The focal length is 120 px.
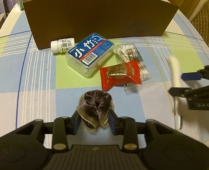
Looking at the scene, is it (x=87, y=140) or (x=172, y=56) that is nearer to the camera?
(x=87, y=140)

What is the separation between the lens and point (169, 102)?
8.65 inches

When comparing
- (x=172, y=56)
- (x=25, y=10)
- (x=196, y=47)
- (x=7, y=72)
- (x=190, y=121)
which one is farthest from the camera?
(x=196, y=47)

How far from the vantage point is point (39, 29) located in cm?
18.0

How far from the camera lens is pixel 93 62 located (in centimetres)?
19.5

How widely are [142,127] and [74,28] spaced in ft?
0.669

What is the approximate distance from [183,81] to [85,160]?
0.290 m

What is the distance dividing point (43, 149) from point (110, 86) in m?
0.161

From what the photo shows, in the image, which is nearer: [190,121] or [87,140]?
[87,140]

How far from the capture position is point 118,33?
0.261 meters

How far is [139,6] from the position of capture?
199 mm

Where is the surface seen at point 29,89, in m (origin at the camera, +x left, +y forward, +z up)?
(0.132, 0.184, -0.010)

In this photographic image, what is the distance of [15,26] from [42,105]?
10.29 inches

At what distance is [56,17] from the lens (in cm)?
17.2

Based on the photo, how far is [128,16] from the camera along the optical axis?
8.64 inches

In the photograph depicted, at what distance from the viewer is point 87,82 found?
209 mm

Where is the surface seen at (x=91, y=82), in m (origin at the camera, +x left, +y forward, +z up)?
(0.023, 0.211, 0.005)
